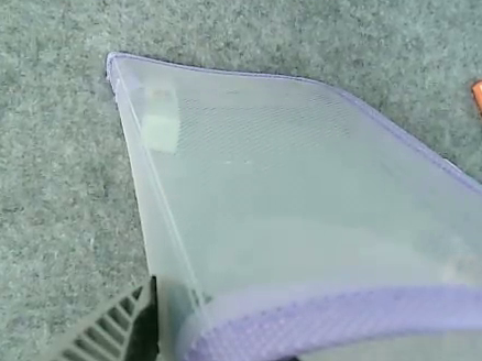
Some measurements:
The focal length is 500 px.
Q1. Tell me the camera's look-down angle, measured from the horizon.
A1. ~73°

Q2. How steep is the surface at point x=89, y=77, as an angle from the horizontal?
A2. ~0°

